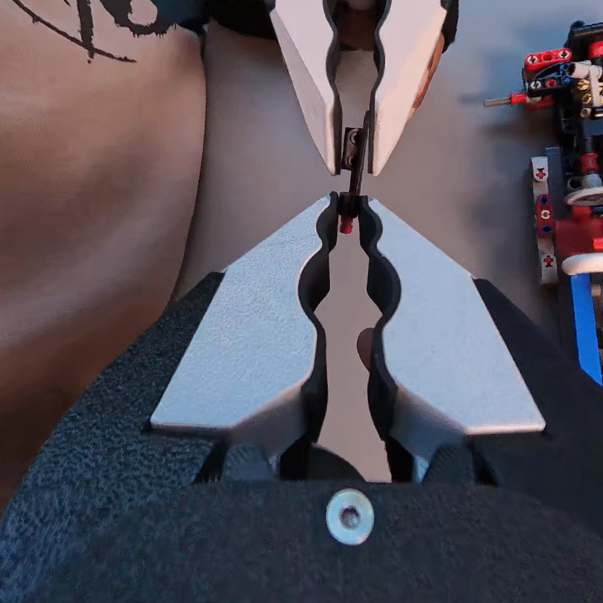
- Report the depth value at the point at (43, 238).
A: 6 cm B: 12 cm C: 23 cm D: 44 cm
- C
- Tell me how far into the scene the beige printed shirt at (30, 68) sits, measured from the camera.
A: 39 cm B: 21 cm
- B
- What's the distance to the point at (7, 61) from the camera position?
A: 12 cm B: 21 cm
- B
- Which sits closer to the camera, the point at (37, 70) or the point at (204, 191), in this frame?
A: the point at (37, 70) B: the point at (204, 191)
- A
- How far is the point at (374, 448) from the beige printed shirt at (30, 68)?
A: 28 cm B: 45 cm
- A
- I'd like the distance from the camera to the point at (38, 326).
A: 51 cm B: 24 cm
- B
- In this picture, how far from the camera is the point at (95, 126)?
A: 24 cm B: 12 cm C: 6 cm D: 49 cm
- A
